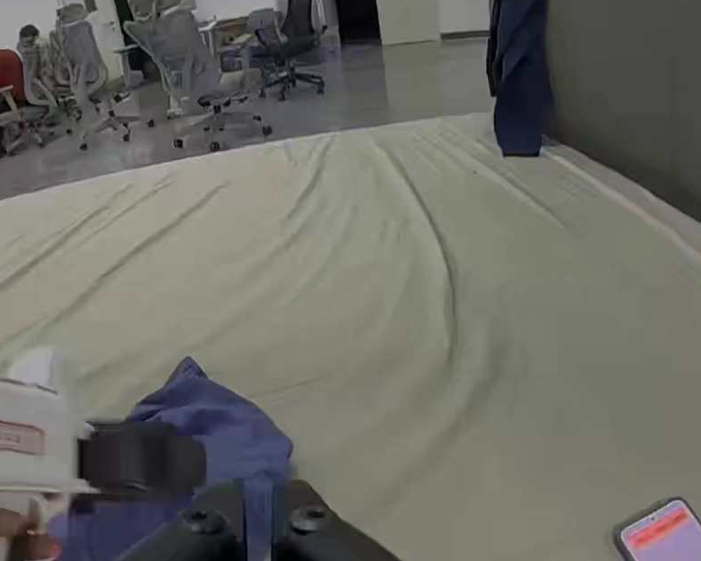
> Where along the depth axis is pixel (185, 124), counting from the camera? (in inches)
151.9 inches
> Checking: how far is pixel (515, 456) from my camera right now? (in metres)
0.440 metres
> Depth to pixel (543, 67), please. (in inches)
42.5 inches
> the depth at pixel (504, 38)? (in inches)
44.2 inches
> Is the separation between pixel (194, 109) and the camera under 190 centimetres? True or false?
false
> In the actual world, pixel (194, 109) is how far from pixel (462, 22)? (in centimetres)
556.1 centimetres
